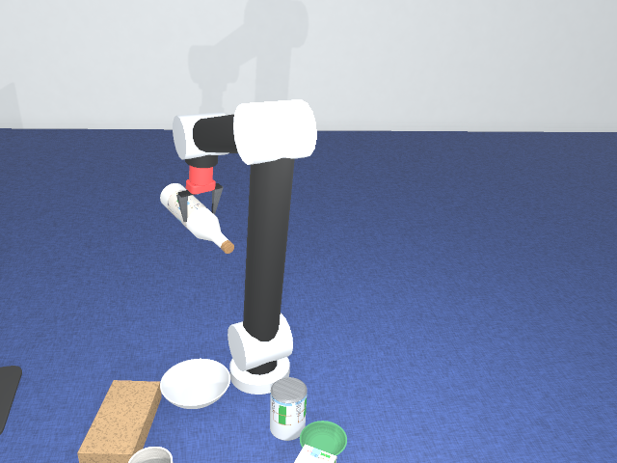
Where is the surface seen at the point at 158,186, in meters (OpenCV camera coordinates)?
(-0.619, -0.186, 2.308)

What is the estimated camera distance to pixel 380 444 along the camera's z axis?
44.49 inches

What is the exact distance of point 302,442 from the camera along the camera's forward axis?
43.67 inches

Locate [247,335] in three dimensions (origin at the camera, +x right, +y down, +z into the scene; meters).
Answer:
(-0.133, 0.226, 1.206)

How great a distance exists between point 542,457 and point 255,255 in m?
0.725

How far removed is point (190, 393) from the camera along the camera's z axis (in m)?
1.242

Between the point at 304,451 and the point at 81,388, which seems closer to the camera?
the point at 304,451

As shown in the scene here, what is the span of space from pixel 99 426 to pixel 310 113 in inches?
28.71

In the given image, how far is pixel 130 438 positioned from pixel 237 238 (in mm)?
935

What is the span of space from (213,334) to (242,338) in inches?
10.47

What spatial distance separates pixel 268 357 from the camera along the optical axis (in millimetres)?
1226

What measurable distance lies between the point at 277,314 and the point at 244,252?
67.3 centimetres

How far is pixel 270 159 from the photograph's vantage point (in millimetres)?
970

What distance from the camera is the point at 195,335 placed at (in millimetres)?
1435

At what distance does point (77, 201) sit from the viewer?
84.40 inches

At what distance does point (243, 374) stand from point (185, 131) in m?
0.578

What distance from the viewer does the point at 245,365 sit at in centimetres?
120.5

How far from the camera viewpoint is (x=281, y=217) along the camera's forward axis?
3.448ft

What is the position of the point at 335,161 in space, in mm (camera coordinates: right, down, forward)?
(137, -346, 2701)
